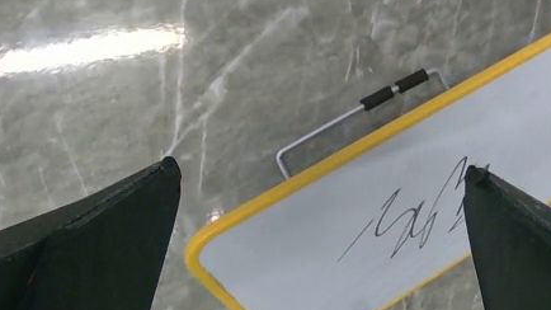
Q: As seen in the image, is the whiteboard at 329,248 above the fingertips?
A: No.
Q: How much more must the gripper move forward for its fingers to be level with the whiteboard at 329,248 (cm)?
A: 4.3 cm.
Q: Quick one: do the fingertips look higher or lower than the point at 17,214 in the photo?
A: Higher.
